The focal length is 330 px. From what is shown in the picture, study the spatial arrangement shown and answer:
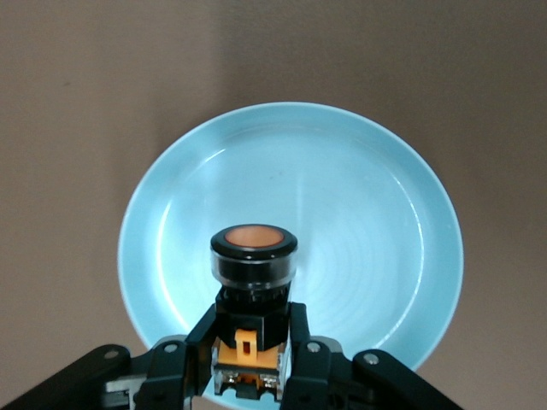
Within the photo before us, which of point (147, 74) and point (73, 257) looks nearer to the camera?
point (147, 74)

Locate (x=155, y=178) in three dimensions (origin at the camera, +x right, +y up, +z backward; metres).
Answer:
(-0.063, 0.016, -0.173)

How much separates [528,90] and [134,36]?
0.673 feet

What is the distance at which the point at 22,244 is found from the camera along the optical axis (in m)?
0.202

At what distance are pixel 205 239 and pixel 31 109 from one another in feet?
0.392

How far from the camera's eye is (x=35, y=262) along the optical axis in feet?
0.670

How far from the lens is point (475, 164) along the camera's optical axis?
180 millimetres

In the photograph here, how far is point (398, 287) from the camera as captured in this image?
192mm

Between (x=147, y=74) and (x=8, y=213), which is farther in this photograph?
(x=8, y=213)

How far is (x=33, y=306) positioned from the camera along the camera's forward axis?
212mm

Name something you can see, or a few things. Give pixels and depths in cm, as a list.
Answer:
- orange switch (254, 256): 12.1 cm
- blue plate (359, 221): 18.3 cm

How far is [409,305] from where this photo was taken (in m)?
0.193

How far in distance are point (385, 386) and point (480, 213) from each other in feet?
0.437

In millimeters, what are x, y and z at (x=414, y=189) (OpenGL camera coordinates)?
(73, 10, -173)

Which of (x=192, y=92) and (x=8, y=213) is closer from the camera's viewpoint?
(x=192, y=92)

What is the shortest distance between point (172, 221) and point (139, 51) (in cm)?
9.1

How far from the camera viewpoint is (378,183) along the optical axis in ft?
0.574

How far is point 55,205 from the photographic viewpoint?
194 mm
